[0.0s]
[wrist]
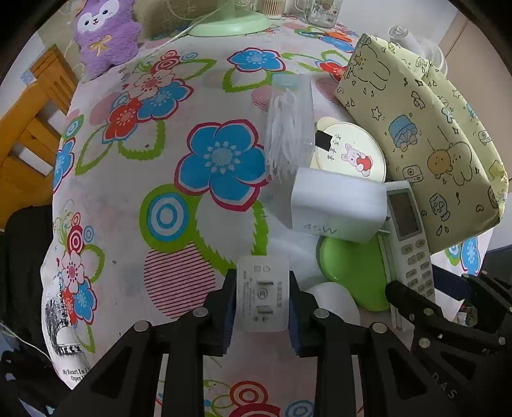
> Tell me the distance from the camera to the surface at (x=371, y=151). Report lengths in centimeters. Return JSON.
{"estimate_cm": 15}
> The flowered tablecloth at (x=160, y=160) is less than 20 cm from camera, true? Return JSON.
{"estimate": true}
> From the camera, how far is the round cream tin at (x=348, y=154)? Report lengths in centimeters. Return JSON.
{"estimate_cm": 15}
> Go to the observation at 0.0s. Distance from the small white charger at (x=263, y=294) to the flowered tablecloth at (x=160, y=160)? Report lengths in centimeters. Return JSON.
{"estimate_cm": 15}
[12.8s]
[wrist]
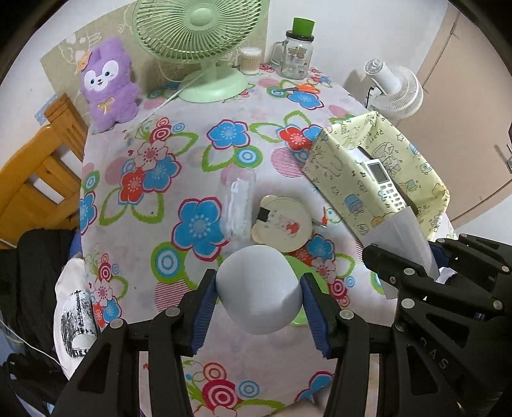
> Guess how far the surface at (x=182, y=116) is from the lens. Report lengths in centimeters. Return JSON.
{"estimate_cm": 34}
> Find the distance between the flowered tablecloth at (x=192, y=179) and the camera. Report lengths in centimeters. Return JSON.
{"estimate_cm": 29}
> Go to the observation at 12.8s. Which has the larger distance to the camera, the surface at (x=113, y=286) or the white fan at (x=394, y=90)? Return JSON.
{"estimate": "white fan at (x=394, y=90)"}
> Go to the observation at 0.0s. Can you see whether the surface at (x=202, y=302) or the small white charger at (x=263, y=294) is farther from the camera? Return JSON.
{"estimate": "surface at (x=202, y=302)"}
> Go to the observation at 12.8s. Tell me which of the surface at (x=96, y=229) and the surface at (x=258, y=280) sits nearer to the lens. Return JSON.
{"estimate": "surface at (x=258, y=280)"}
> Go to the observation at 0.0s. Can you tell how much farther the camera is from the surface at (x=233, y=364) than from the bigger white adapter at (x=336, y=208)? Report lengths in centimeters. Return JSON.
{"estimate_cm": 2}
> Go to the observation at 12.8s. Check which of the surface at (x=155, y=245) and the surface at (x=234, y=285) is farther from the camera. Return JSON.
{"estimate": "surface at (x=155, y=245)"}
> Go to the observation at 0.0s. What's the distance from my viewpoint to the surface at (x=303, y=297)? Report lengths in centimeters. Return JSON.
{"estimate_cm": 9}
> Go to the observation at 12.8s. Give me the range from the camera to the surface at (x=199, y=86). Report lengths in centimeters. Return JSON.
{"estimate_cm": 36}
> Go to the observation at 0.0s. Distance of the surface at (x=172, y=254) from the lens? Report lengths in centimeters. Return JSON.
{"estimate_cm": 14}
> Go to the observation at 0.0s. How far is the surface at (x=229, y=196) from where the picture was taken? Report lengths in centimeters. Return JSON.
{"estimate_cm": 15}
